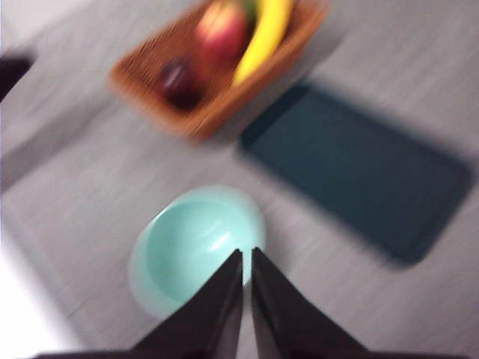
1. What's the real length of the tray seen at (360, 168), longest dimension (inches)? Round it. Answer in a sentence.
Measured end to end, the tray seen at (360, 168) is approximately 11 inches.
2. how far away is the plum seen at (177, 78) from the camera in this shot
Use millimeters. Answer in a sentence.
Along the camera's viewing axis, the plum seen at (177, 78) is 462 millimeters out.
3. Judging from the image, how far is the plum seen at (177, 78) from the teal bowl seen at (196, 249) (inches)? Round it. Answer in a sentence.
As the crow flies, the plum seen at (177, 78) to the teal bowl seen at (196, 249) is 9 inches.
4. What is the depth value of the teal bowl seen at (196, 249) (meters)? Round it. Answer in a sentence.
The teal bowl seen at (196, 249) has a depth from the camera of 0.38 meters.
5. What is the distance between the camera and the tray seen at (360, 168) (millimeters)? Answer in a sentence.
Measured from the camera, the tray seen at (360, 168) is 417 millimeters away.
